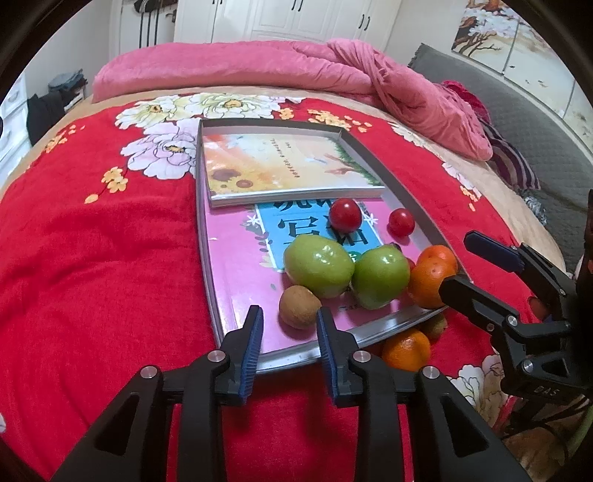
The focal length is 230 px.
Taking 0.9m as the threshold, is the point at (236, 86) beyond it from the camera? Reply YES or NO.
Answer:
NO
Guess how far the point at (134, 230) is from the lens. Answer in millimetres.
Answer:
161mm
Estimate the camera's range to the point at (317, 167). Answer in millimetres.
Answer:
257mm
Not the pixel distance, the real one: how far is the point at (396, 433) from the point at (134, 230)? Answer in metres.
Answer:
0.212m
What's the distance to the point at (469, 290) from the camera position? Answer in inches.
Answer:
3.9in
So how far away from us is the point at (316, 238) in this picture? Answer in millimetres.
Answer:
152mm
